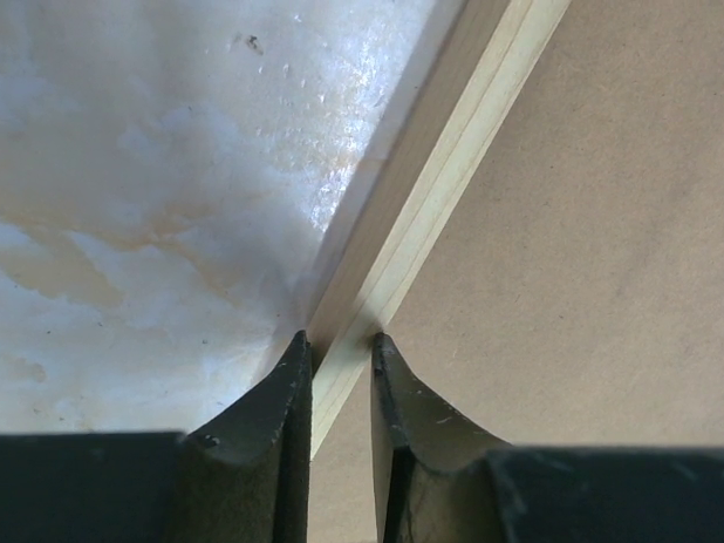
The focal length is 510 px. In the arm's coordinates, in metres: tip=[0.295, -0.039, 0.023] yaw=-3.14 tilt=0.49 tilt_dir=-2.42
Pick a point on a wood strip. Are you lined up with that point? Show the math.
Wood strip: at (499, 34)
Where the gripper would land: (333, 328)
Offset right in the picture ≈ 0.034 m
Offset up in the picture ≈ 0.083 m
Picture right, in the arm's axes = (cos(yaw), sin(yaw)) = (cos(-3.14), sin(-3.14)) = (-1.000, -0.002)
Picture up, in the arm's axes = (-sin(yaw), cos(yaw)) = (0.002, -1.000)
Move = offset right · picture right + offset up · picture up = 0.034 · (-1.000, -0.002) + 0.083 · (0.002, -1.000) = (-0.034, -0.083) m
Target = tip + move = (0.295, -0.039) + (-0.034, -0.083) = (0.261, -0.122) m
Distance to move = √((-0.034)² + (-0.083)²) = 0.090 m
Lined up (within 0.02 m)? 0.090 ≥ 0.02, so no
